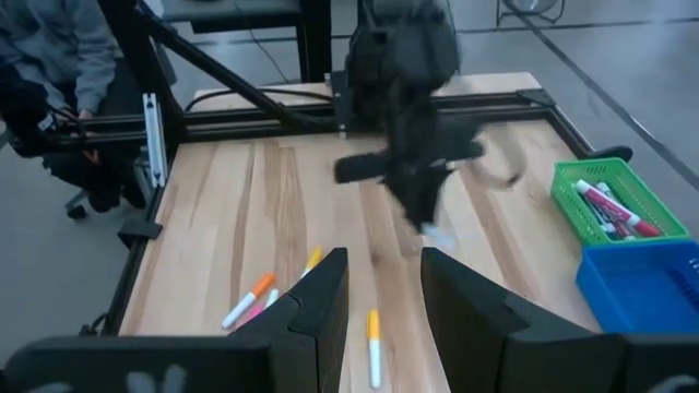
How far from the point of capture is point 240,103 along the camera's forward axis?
0.726m

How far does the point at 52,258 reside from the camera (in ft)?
4.729

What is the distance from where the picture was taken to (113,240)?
1499mm

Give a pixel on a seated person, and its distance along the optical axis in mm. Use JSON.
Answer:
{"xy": [49, 75], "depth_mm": 1129}

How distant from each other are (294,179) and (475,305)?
1.789 feet

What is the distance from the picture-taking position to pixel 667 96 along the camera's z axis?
2291mm

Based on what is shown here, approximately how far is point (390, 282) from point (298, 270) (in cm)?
12.5

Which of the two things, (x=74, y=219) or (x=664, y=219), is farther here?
(x=74, y=219)

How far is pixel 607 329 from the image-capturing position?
415 mm

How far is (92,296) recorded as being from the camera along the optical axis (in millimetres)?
1335

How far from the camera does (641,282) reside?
0.467 meters

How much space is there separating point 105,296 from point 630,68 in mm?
3448

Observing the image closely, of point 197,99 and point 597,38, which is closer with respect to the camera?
point 197,99

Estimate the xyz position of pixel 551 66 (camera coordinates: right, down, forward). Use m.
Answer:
(1.461, -0.972, 2.569)

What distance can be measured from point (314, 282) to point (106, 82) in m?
1.352

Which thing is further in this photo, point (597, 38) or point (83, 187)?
point (597, 38)

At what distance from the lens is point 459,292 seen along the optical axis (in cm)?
7.6

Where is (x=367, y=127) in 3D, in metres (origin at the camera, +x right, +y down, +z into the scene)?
(0.032, -0.137, 0.678)
